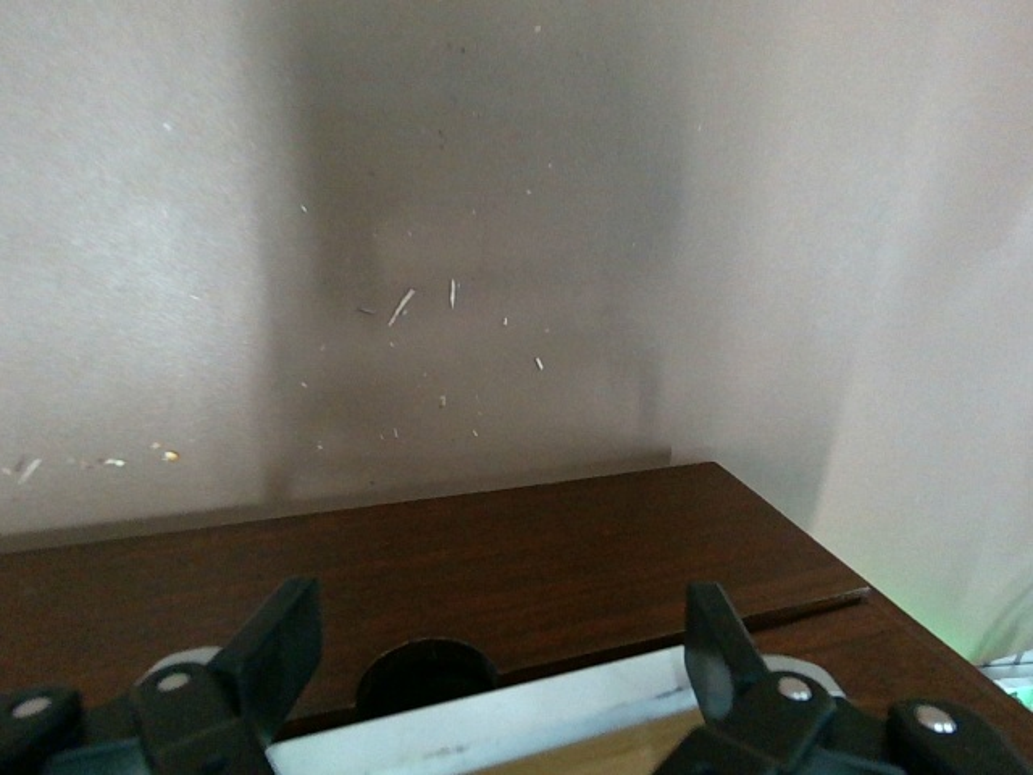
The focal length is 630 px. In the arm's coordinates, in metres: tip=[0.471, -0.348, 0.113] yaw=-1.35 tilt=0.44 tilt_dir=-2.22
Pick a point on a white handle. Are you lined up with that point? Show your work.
White handle: pixel (533, 712)
Where the gripper would land: (415, 434)
Gap right in the image ~ 0.007 m
Gap up in the image ~ -0.006 m
Image right, in the arm's axes = (cos(yaw), sin(yaw)) = (cos(-1.35), sin(-1.35)) = (0.219, -0.976)
Image up, in the arm's axes = (-sin(yaw), cos(yaw)) = (0.976, 0.219)
Move = gap right * image right + gap up * image up = 0.007 * (0.219, -0.976) + (-0.006) * (0.976, 0.219) = (-0.004, -0.008) m
Goal = tip + move = (0.471, -0.348) + (-0.004, -0.008) = (0.467, -0.356) m
Distance to move = sqrt((-0.004)**2 + (-0.008)**2) = 0.009 m
Lined up (within 0.02 m)? 0.009 < 0.02, so yes
